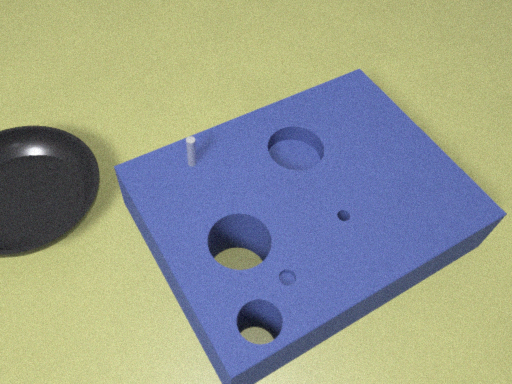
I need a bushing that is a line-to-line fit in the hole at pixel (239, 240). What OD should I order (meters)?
About 0.035 m
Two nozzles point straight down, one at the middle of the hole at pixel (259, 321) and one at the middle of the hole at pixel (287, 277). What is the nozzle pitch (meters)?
About 0.028 m
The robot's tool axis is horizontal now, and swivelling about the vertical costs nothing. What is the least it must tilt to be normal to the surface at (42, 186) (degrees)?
About 90 degrees
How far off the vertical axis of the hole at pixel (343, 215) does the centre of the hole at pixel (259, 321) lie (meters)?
About 0.079 m
